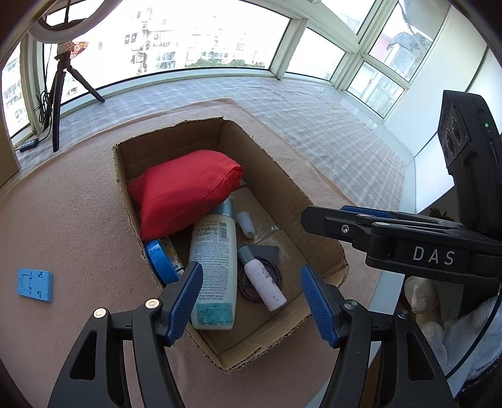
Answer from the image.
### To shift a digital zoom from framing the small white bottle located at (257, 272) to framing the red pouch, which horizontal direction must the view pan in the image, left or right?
left

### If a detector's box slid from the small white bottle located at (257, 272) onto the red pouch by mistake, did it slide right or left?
left

